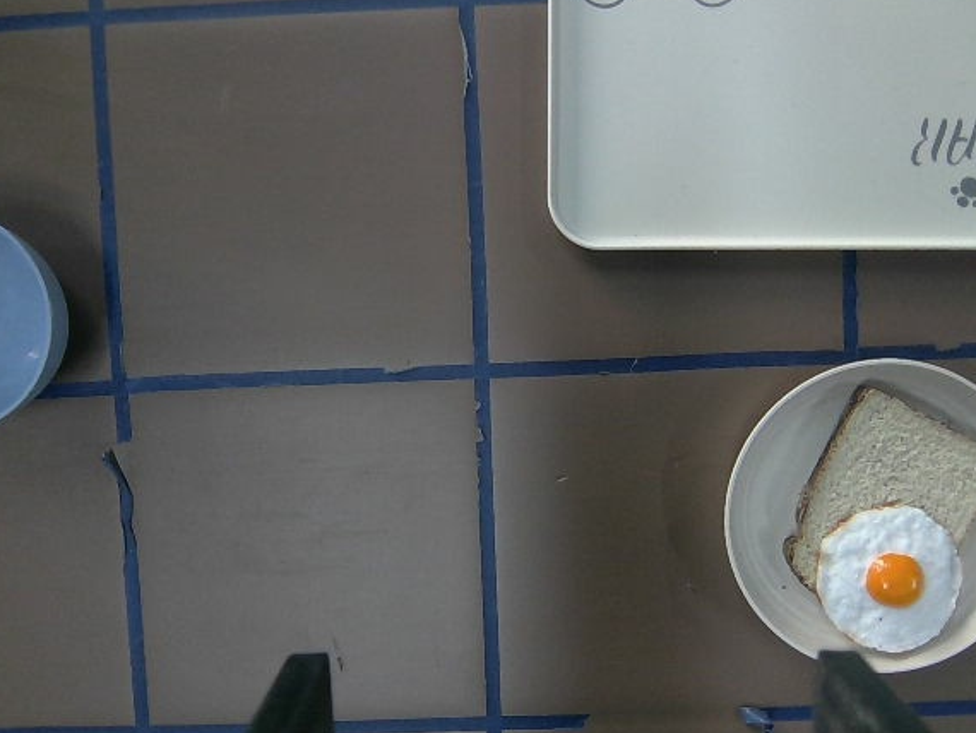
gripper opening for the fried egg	8.7 cm
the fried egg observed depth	48.7 cm
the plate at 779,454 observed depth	51.2 cm
